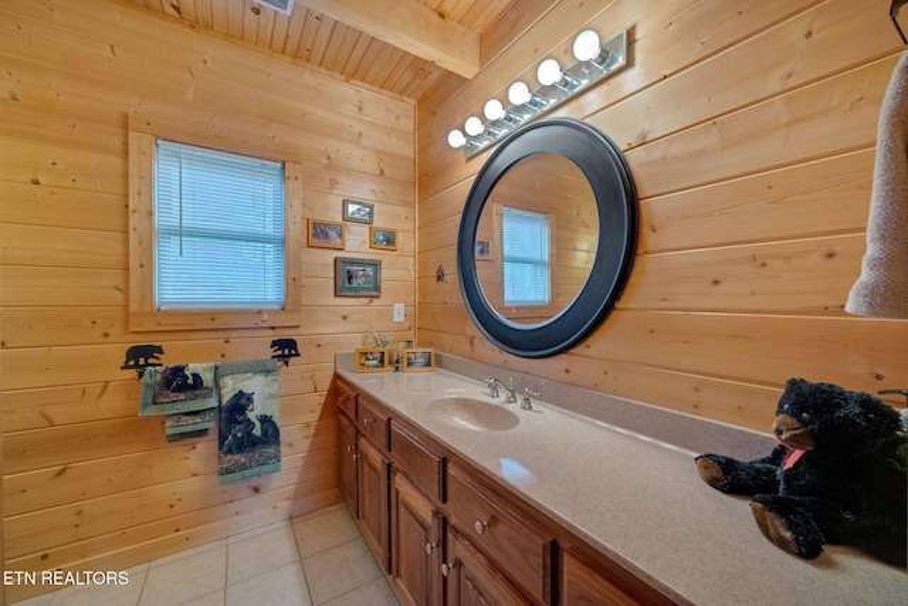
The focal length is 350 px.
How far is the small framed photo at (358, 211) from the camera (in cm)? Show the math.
Endpoints: (342, 211), (374, 211)
Real size ~ 20.4 cm
Size in the image = 374 - 342 = 32 px
Distance = focal length * real size / size in the image = 350 * 20.4 / 32 = 223.1 cm
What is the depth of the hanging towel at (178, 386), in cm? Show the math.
Endpoints: (139, 395), (216, 388)
Real size ~ 37.1 cm
Size in the image = sqrt((216 - 139)**2 + (395 - 388)**2) = 77 px
Distance = focal length * real size / size in the image = 350 * 37.1 / 77 = 168.6 cm
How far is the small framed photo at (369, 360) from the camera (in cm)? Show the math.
Endpoints: (354, 360), (389, 360)
Real size ~ 21.1 cm
Size in the image = 389 - 354 = 35 px
Distance = focal length * real size / size in the image = 350 * 21.1 / 35 = 211.0 cm
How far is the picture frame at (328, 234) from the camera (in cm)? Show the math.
Endpoints: (307, 234), (345, 234)
Real size ~ 22.8 cm
Size in the image = 345 - 307 = 38 px
Distance = focal length * real size / size in the image = 350 * 22.8 / 38 = 210.0 cm
